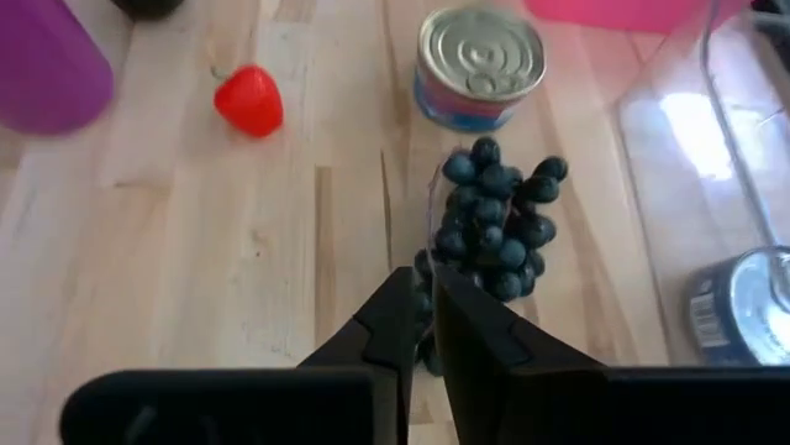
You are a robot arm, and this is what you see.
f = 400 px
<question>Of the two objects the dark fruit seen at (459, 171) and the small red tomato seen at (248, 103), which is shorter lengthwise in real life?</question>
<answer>dark fruit</answer>
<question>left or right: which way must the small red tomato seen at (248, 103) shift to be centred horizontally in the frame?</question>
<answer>right</answer>
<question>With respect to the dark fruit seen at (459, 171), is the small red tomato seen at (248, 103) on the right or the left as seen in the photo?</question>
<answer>left</answer>
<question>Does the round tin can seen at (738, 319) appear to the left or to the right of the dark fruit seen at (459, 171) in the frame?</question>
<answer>right</answer>
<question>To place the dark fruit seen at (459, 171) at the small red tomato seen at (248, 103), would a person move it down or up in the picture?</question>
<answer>up</answer>
